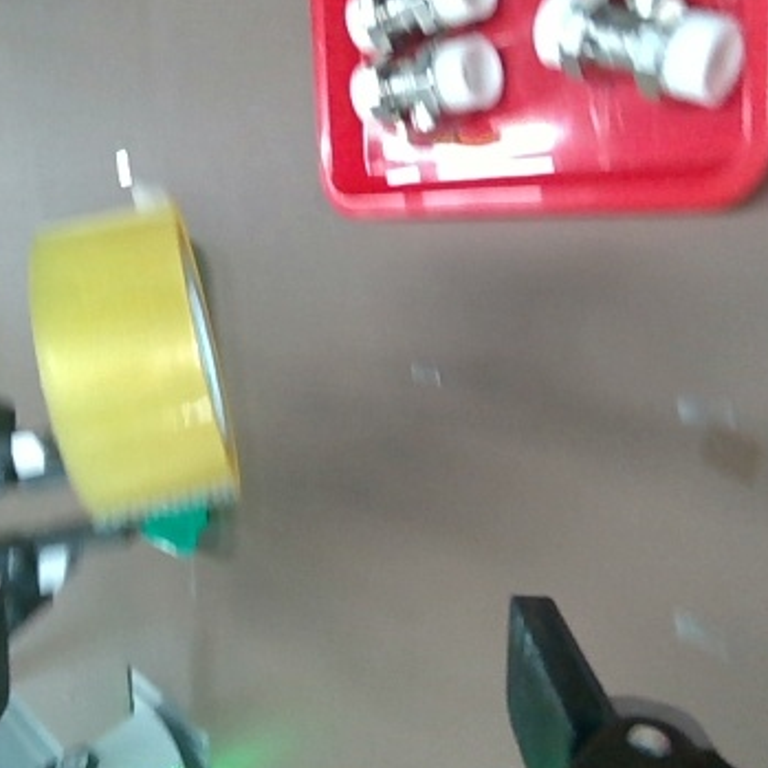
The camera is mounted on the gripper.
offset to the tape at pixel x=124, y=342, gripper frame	left 4.5 cm, up 3.9 cm, forward 8.7 cm
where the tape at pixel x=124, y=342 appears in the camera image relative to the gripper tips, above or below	above
